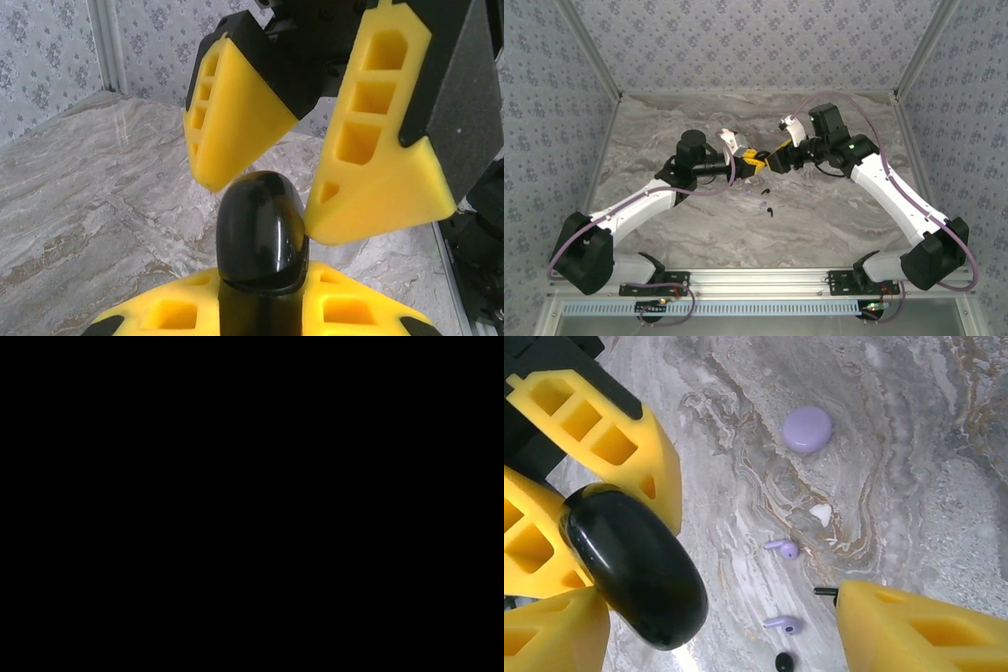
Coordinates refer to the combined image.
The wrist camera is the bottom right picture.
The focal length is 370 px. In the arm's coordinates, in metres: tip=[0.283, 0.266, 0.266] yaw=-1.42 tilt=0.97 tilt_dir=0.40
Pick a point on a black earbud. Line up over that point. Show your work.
Black earbud: at (782, 666)
Where the gripper would land: (723, 600)
Offset right in the picture ≈ -0.040 m (as if seen from straight overhead; perspective puts the point's pixel right of the landing spot)
Offset up in the picture ≈ -0.021 m
Picture right, in the arm's axes = (cos(yaw), sin(yaw)) = (cos(-1.42), sin(-1.42)) = (0.150, -0.989)
Picture up, in the arm's axes = (-sin(yaw), cos(yaw)) = (0.989, 0.150)
Move = offset right × picture right + offset up × picture up = -0.040 × (0.150, -0.989) + (-0.021) × (0.989, 0.150) = (-0.027, 0.036) m
Goal = tip + move = (0.283, 0.266) + (-0.027, 0.036) = (0.256, 0.302) m
Distance to move = √((-0.027)² + 0.036²) = 0.045 m
Already lined up (within 0.02 m)? 0.045 ≥ 0.02, so no
